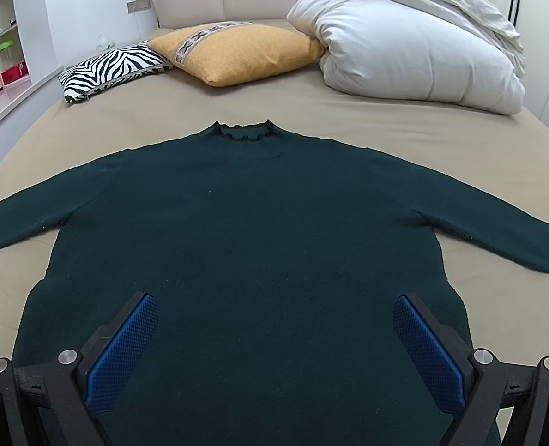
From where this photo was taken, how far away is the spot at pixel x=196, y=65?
Around 570 mm.
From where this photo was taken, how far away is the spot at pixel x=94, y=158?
Around 405 mm.
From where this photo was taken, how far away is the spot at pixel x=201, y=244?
Around 279 mm.
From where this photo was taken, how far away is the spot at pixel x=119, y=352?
Around 80 mm.
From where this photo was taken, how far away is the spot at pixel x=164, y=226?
Around 290 mm.
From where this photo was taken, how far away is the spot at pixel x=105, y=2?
Around 1225 mm.
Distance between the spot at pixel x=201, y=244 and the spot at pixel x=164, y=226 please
The distance is about 48 mm.
